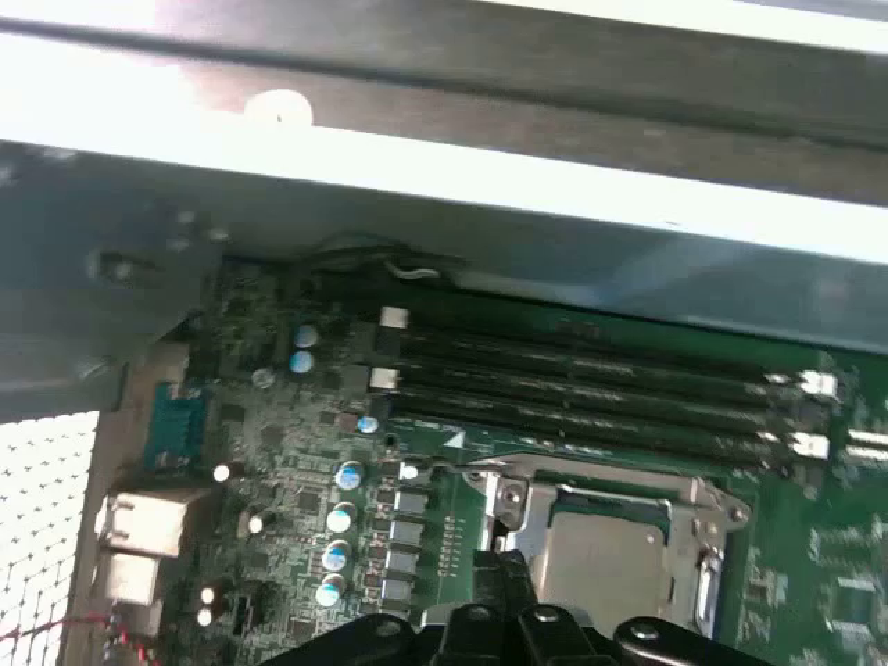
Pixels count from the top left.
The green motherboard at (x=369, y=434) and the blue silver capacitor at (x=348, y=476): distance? 1.5 cm or so.
